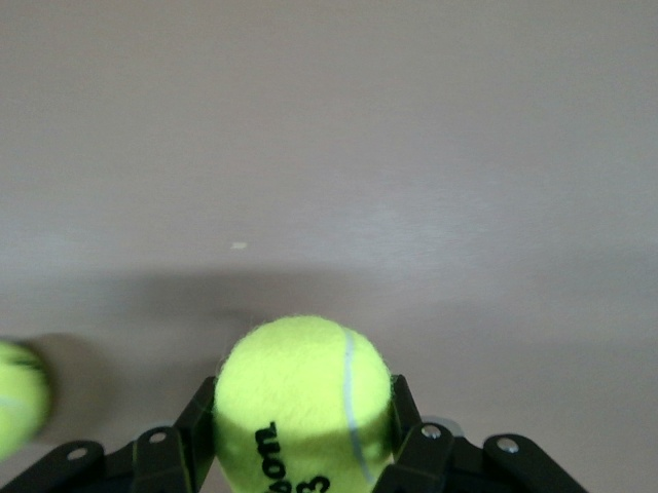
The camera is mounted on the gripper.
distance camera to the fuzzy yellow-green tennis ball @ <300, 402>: 123 mm
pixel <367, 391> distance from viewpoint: 129 mm
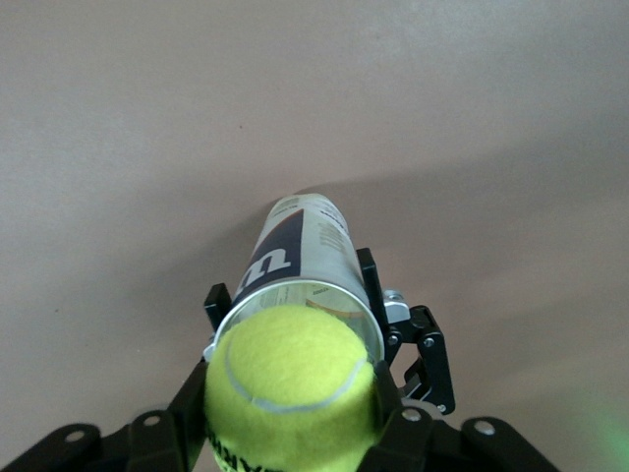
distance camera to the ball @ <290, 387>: 119 mm
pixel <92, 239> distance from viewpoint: 371 mm
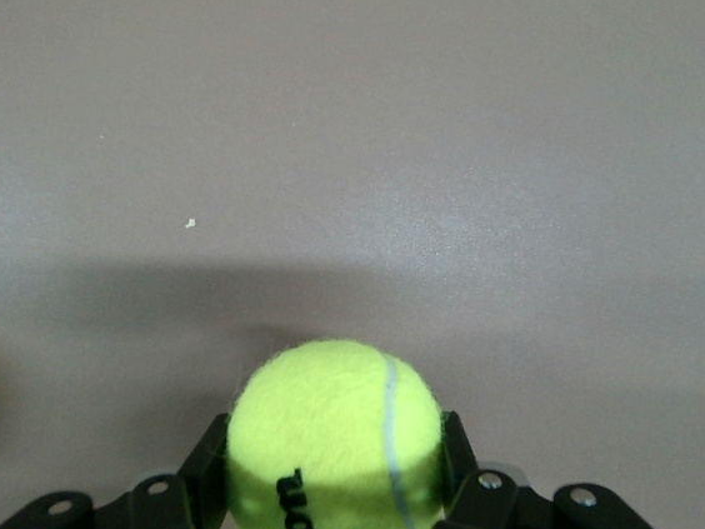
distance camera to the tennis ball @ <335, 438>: 125 mm
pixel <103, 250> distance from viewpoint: 227 mm
